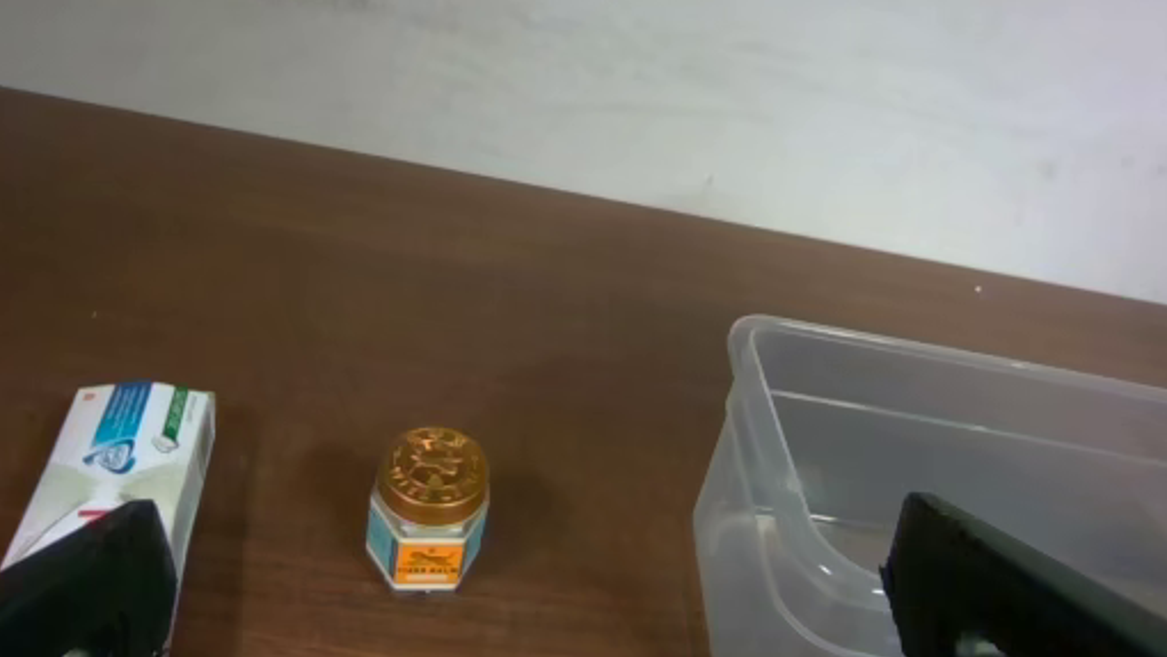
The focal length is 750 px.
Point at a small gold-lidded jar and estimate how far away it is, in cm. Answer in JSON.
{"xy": [431, 486], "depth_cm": 25.6}
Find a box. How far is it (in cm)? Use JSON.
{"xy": [136, 440], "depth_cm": 27.3}
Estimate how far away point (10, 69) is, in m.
0.597
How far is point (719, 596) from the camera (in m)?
0.276
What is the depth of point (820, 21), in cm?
55.5
